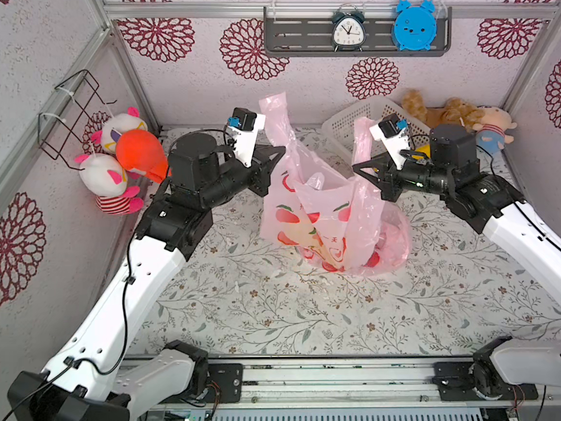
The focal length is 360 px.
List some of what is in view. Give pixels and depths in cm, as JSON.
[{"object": "white plush toy yellow glasses", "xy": [116, 125], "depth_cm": 97.2}, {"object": "blue alarm clock", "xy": [415, 24], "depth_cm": 91.5}, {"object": "dark green alarm clock", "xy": [348, 32], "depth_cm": 91.8}, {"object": "white pink striped plush toy", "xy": [102, 175], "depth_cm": 83.9}]
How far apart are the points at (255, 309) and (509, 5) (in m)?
1.010
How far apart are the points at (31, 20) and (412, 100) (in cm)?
94.4
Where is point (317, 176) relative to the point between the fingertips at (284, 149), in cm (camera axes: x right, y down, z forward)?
6.2, 5.0, -3.1
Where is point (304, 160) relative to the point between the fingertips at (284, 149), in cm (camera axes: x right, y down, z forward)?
3.7, 2.1, 7.4
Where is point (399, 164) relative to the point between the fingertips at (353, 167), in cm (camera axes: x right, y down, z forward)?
7.3, -0.5, -7.1
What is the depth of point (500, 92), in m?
1.176
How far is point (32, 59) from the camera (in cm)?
72.8
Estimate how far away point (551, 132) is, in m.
1.024
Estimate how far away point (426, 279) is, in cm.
90.3
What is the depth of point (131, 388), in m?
0.491
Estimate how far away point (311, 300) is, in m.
0.867
